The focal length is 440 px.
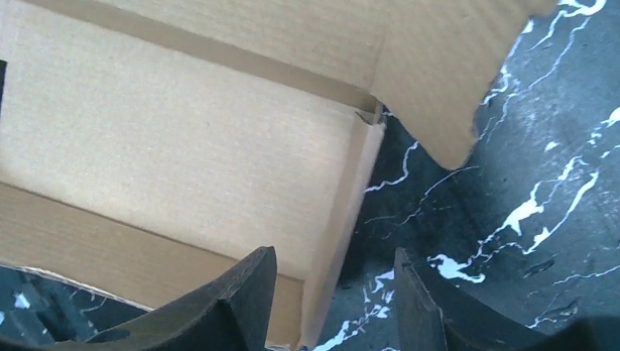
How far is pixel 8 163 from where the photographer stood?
8.83 inches

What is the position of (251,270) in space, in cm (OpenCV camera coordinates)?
(-1.5, 2.6, 11.7)

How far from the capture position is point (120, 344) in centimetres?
6.9

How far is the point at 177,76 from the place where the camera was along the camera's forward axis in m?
0.20

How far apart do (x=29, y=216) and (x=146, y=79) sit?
3.42 inches

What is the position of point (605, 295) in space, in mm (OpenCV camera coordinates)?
(123, 49, 166)

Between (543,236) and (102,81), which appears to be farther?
(102,81)

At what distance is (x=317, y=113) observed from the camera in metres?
0.19

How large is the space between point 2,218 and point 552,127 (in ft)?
0.81

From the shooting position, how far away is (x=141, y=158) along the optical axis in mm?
213

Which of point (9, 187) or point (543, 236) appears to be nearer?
point (543, 236)

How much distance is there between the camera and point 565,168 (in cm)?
16.8

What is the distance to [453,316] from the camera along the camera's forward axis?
3.17 inches

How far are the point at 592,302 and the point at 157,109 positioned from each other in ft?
0.68

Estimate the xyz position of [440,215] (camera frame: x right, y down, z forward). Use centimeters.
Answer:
(5.8, 1.8, 18.8)

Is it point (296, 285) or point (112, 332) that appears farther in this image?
point (296, 285)

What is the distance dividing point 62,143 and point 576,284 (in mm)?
239

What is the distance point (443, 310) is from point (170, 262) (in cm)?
15.4

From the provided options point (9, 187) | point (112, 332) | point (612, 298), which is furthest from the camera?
point (9, 187)

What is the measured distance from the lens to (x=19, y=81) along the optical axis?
21.0 cm

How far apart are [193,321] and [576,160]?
157 millimetres

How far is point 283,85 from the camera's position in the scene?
0.622 ft

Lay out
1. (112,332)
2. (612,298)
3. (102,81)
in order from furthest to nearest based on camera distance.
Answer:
(102,81), (612,298), (112,332)
